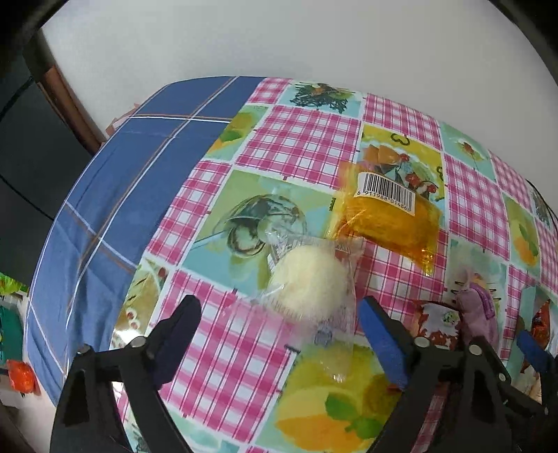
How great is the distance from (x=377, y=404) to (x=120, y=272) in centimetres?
27.9

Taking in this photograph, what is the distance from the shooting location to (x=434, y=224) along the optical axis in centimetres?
13.9

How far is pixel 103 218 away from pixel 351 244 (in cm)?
30.4

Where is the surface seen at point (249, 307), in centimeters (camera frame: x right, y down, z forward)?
(-2.3, 5.4, 16.5)

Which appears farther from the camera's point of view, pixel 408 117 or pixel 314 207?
pixel 408 117

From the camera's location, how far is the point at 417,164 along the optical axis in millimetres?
203

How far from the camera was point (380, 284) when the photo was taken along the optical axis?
0.539ft

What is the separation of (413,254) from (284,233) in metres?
0.122

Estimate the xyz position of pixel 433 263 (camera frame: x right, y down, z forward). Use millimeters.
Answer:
(148, 23, 164)

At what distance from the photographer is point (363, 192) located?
0.147m

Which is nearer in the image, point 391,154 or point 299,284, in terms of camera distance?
point 299,284

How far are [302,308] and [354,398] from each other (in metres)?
0.098

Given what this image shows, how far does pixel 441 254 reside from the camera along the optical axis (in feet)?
0.547

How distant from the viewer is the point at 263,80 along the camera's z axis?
11.39 inches

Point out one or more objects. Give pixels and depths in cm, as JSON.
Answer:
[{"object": "blue cloth", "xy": [114, 181], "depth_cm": 24.3}]

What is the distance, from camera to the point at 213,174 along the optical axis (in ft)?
0.728

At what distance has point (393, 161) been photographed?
206 mm

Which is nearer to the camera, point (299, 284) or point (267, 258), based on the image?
point (299, 284)
